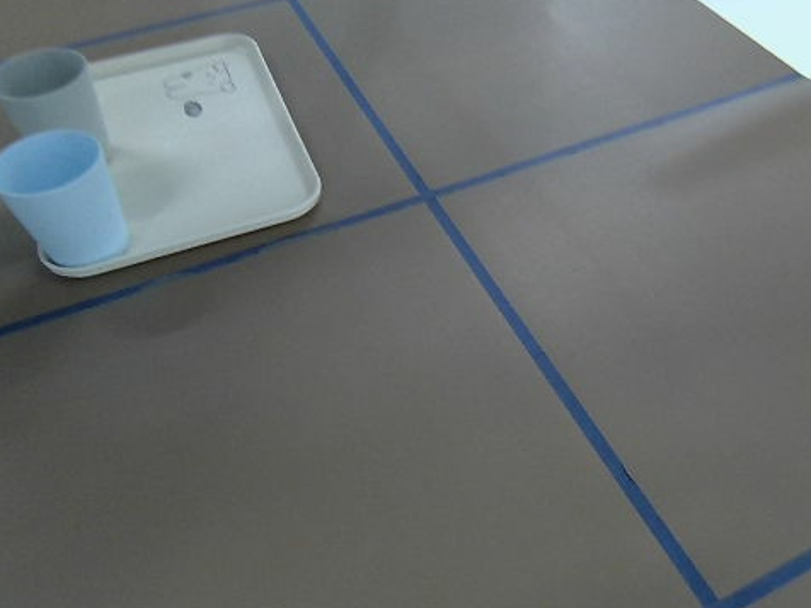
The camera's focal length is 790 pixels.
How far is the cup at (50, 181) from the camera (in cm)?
56.7
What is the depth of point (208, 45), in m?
0.812
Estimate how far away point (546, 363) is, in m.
0.540
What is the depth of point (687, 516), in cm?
46.3
